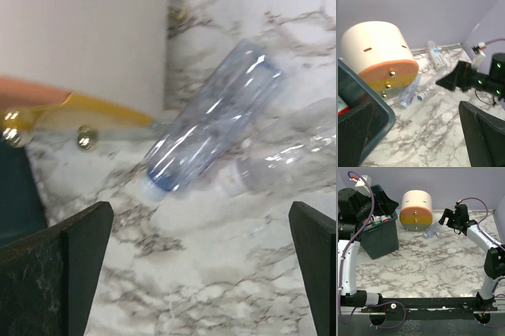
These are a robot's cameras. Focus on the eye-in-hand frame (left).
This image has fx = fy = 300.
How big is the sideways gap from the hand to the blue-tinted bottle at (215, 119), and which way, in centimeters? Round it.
Right: 1 centimeter.
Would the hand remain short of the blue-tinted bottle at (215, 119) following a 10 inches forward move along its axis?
No.
